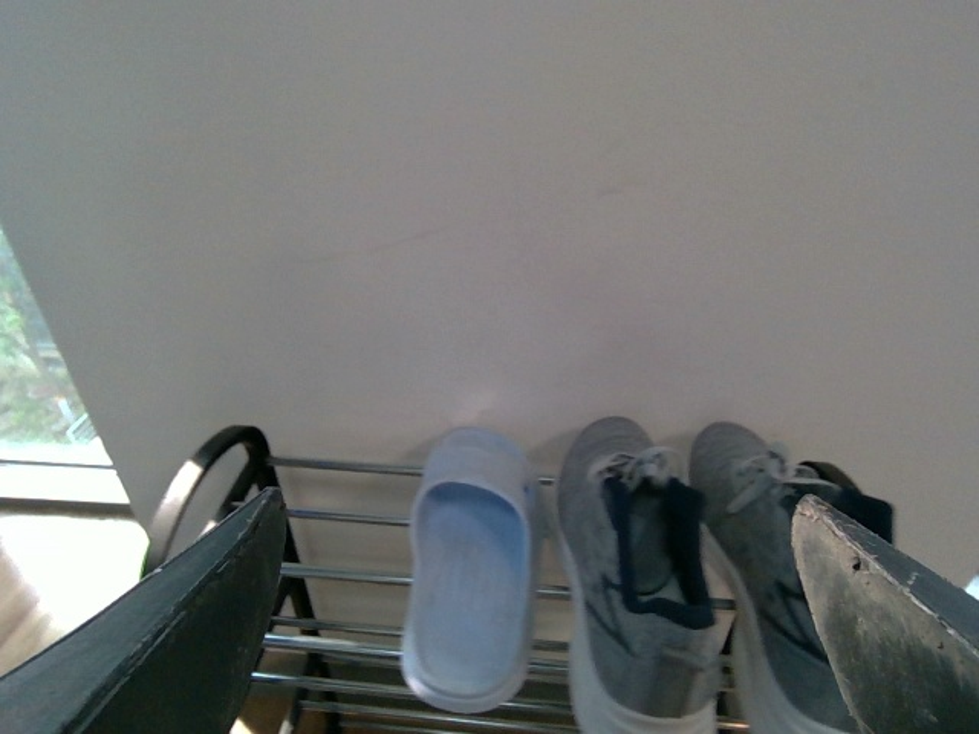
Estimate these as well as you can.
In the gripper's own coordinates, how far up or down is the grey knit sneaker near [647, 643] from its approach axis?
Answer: Down 22.5 centimeters.
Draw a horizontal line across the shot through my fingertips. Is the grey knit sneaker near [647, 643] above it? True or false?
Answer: False.
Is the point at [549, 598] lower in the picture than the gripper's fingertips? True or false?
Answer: True.
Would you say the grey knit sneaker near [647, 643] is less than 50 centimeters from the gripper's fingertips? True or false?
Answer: True.
